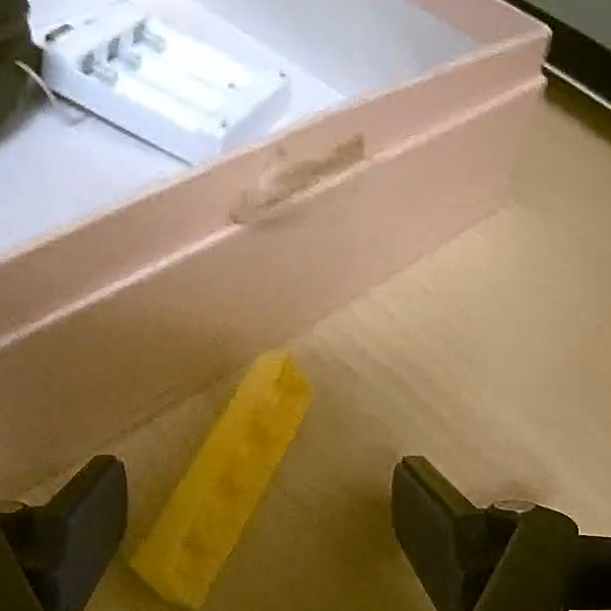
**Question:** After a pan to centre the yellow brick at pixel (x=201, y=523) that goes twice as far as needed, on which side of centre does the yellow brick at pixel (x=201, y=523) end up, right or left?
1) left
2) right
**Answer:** 2)

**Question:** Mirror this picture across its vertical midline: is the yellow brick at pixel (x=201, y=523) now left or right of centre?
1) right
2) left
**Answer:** 1)

